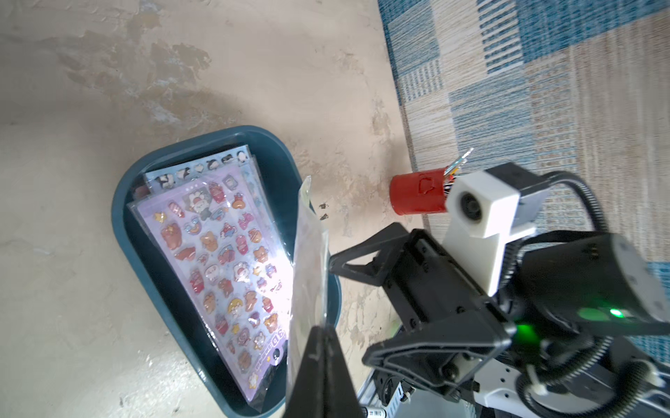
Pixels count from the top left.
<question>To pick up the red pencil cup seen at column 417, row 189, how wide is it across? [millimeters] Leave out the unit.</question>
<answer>107</answer>
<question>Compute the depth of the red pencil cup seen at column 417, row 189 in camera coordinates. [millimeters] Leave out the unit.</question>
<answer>489</answer>
